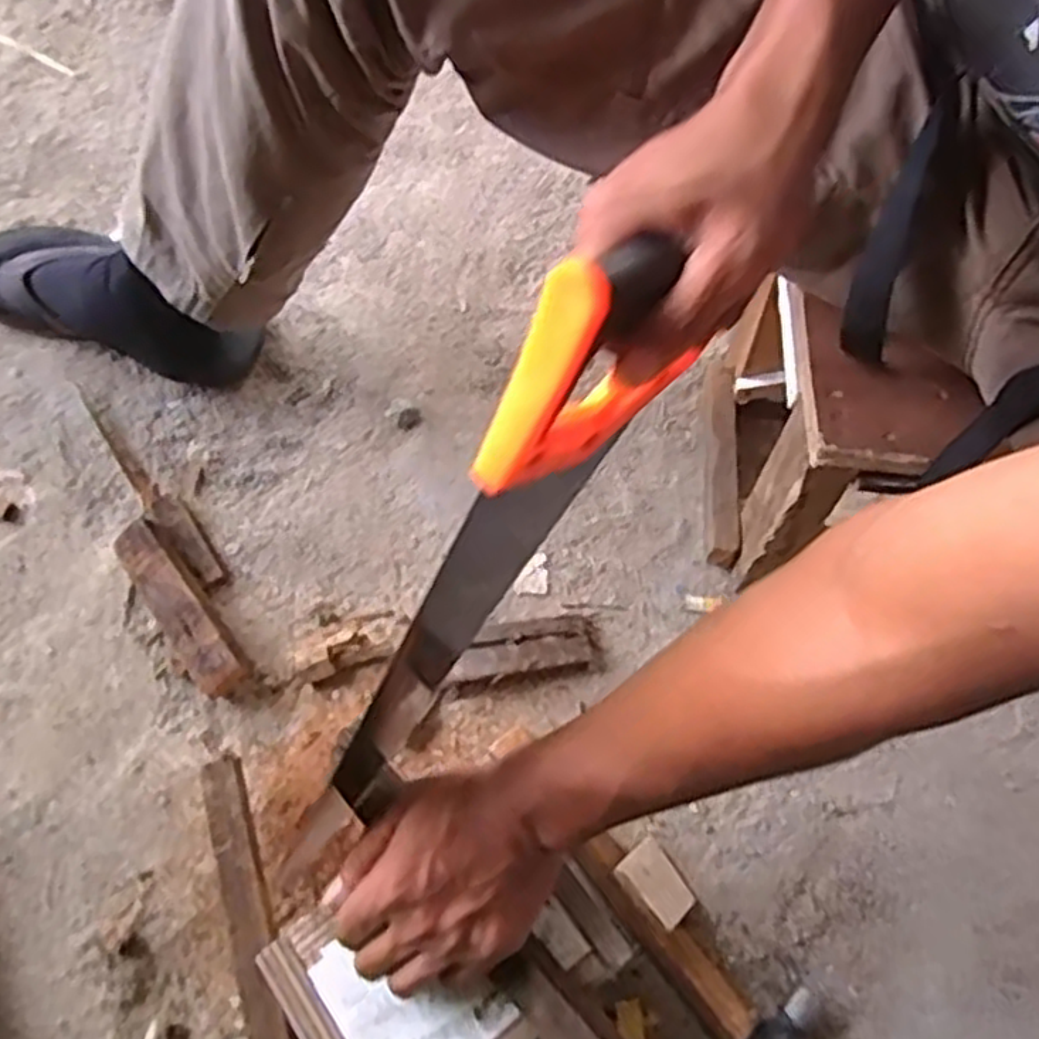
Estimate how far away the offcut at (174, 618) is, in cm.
65.2
